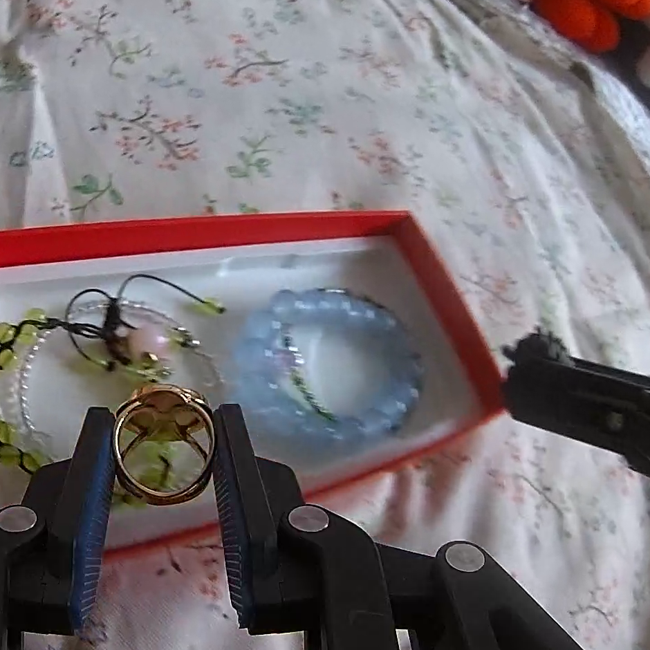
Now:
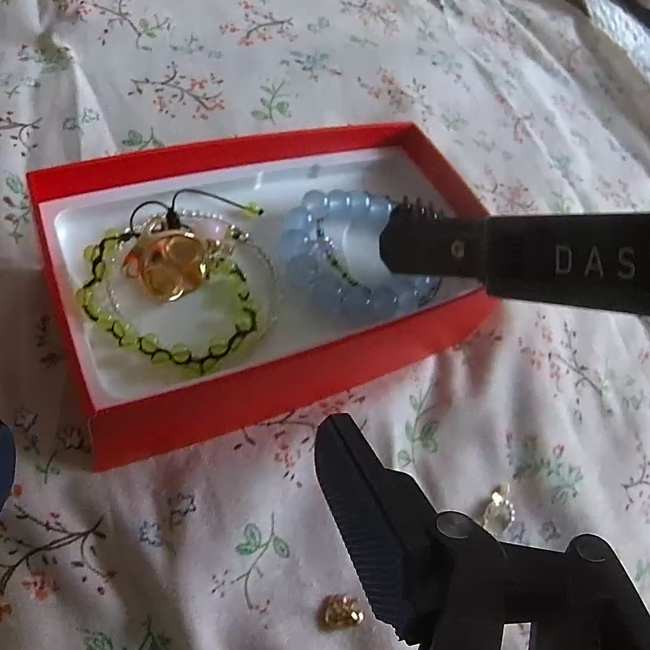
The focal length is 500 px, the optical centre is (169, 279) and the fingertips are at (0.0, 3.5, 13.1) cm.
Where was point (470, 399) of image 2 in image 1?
[425, 524]
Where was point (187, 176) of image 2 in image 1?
[140, 257]
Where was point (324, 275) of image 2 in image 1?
[284, 395]
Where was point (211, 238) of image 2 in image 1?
[148, 351]
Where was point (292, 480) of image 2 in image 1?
[216, 611]
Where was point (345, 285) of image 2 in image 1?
[307, 409]
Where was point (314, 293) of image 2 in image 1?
[270, 417]
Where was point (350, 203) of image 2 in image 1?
[325, 307]
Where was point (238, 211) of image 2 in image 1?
[195, 305]
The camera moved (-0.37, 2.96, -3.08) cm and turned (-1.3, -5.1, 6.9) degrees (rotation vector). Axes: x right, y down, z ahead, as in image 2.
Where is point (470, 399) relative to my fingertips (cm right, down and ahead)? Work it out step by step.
Same point in image 1: (425, 524)
Lens distortion: too large to triangulate
Depth ≈ 19.3 cm
Right of the camera ≈ 13.7 cm
Down from the camera ≈ 5.4 cm
From the fingertips = (right, down, depth) - fingertips = (13.7, 5.4, 19.3) - (0.0, 3.5, 13.1) = (13.7, 1.9, 6.2) cm
Between the fingers? no
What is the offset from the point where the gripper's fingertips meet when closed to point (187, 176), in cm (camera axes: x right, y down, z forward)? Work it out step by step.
Same point in image 1: (140, 257)
Lens distortion: small
With the camera's turn undone = (140, 257) rotated by (1.3, 5.1, -6.9) degrees = (181, 247)
Parallax in y = 247 - 176 = 71 px
Pixels from centre = 247 - 279 = -32 px
Depth = (focal length × move down - pixels from centre × move ahead) / parallax = (500 × 2.96 - (-32) × (-3.08)) / 71 = (1480 - 98.56) / 71 = 1381.44 / 71 = 19.5 cm
Right of the camera = (x - centre x) × depth / focal length = (187 - 169) × 19.5 / 500 = 0.7 cm
Down from the camera = (y - centre y) × depth / focal length = (176 - 279) × 19.5 / 500 = -4.0 cm
From the fingertips = (right, down, depth) - fingertips = (0.7, -4.0, 19.5) - (0.0, 3.5, 13.1) = (0.7, -7.5, 6.4) cm
Between the fingers? no
